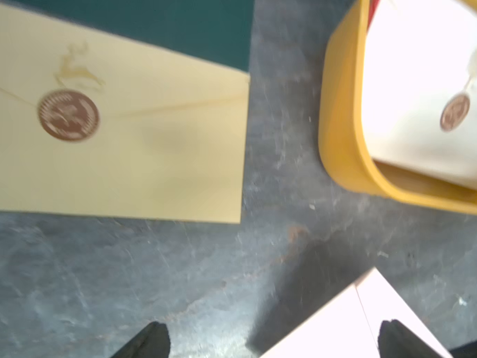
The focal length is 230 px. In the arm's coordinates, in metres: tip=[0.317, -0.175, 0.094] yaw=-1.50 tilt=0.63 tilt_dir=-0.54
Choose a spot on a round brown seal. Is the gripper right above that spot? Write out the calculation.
Round brown seal: pixel (67, 111)
Spot straight below the gripper: (228, 272)
Offset right in the image ≈ -0.098 m
Offset up in the image ≈ 0.100 m
Image right, in the arm's axes = (cos(yaw), sin(yaw)) = (cos(-1.50), sin(-1.50)) = (0.071, -0.997)
Image up, in the arm's axes = (-sin(yaw), cos(yaw)) = (0.997, 0.071)
Move = offset right * image right + offset up * image up = -0.098 * (0.071, -0.997) + 0.100 * (0.997, 0.071) = (0.093, 0.105) m
Goal = tip + move = (0.317, -0.175) + (0.093, 0.105) = (0.410, -0.070) m
Distance to move = sqrt(0.093^2 + 0.105^2) = 0.140 m
Lined up (within 0.02 m)? 0.140 >= 0.02, so no
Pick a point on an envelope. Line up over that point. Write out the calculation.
Envelope: pixel (91, 123)
Spot straight below the gripper: (228, 272)
Offset right in the image ≈ -0.086 m
Offset up in the image ≈ 0.095 m
Image right, in the arm's axes = (cos(yaw), sin(yaw)) = (cos(-1.50), sin(-1.50)) = (0.071, -0.997)
Image up, in the arm's axes = (-sin(yaw), cos(yaw)) = (0.997, 0.071)
Move = offset right * image right + offset up * image up = -0.086 * (0.071, -0.997) + 0.095 * (0.997, 0.071) = (0.089, 0.092) m
Goal = tip + move = (0.317, -0.175) + (0.089, 0.092) = (0.406, -0.083) m
Distance to move = sqrt(0.089^2 + 0.092^2) = 0.128 m
Already lined up (within 0.02 m)? 0.128 >= 0.02, so no
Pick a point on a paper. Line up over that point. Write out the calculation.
Paper: pixel (457, 92)
Spot straight below the gripper: (228, 272)
Offset right in the image ≈ 0.182 m
Offset up in the image ≈ 0.136 m
Image right, in the arm's axes = (cos(yaw), sin(yaw)) = (cos(-1.50), sin(-1.50)) = (0.071, -0.997)
Image up, in the arm's axes = (-sin(yaw), cos(yaw)) = (0.997, 0.071)
Move = offset right * image right + offset up * image up = 0.182 * (0.071, -0.997) + 0.136 * (0.997, 0.071) = (0.149, -0.172) m
Goal = tip + move = (0.317, -0.175) + (0.149, -0.172) = (0.466, -0.347) m
Distance to move = sqrt(0.149^2 + (-0.172)^2) = 0.228 m
Already lined up (within 0.02 m)? 0.228 >= 0.02, so no
